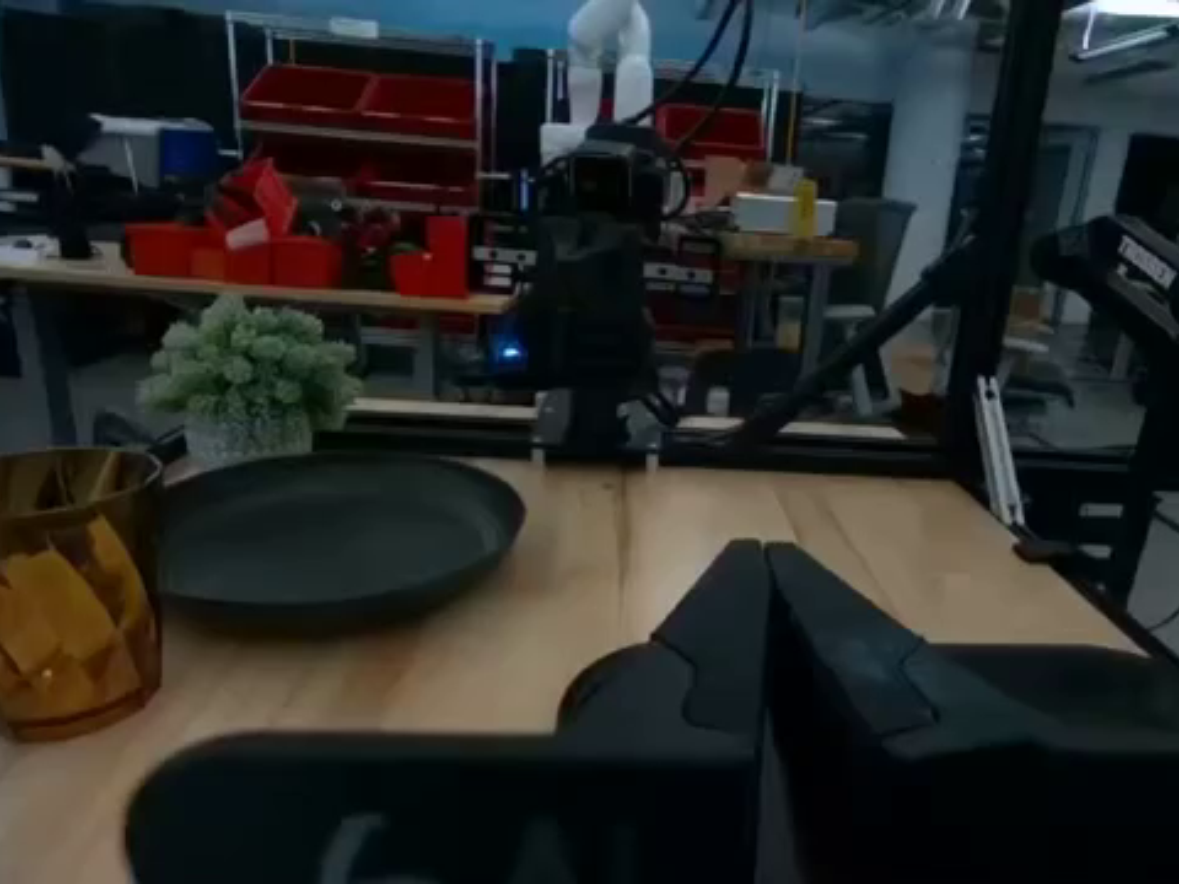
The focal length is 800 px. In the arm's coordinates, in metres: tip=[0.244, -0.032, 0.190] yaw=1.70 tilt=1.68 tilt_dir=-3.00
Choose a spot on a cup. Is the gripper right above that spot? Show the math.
Cup: pixel (33, 617)
Spot straight below the gripper: below the picture
Error right in the picture ≈ -0.283 m
Error up in the picture ≈ 0.200 m
Picture right, in the arm's axes = (cos(yaw), sin(yaw)) = (cos(1.70), sin(1.70)) = (-0.129, 0.992)
Picture up, in the arm's axes = (-sin(yaw), cos(yaw)) = (-0.992, -0.129)
Move = error right * picture right + error up * picture up = -0.283 * (-0.129, 0.992) + 0.200 * (-0.992, -0.129) = (-0.162, -0.307) m
Target = tip + move = (0.244, -0.032) + (-0.162, -0.307) = (0.082, -0.339) m
Distance to move = sqrt((-0.162)^2 + (-0.307)^2) = 0.347 m
Lined up (within 0.02 m)? 0.347 >= 0.02, so no
